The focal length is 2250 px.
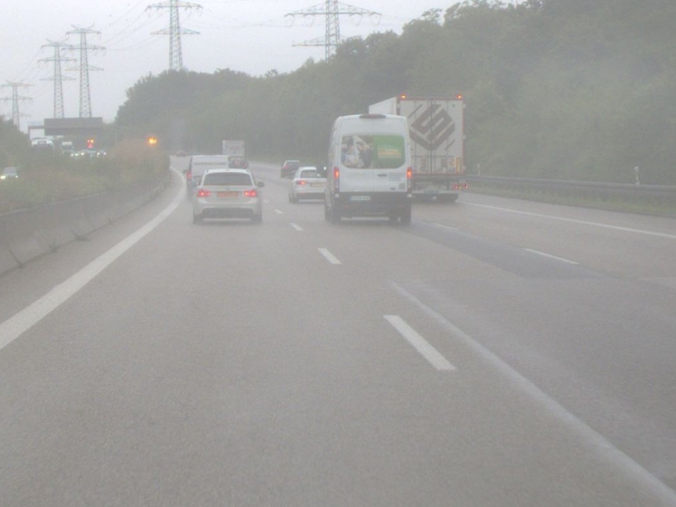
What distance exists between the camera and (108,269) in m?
32.5

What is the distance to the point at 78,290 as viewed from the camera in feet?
88.3

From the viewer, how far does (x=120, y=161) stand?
62387 millimetres

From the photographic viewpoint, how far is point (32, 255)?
1272 inches

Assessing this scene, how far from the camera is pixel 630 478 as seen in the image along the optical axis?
36.2 ft

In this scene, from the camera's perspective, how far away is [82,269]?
31661mm

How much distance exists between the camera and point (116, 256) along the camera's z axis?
36.6 m
